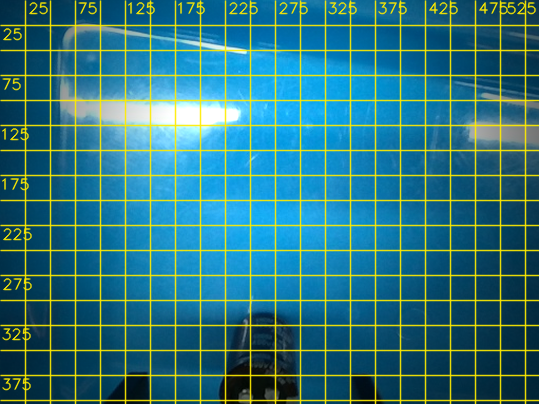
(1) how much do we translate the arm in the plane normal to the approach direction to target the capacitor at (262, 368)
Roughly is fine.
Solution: 1 cm to the right, 2 cm up
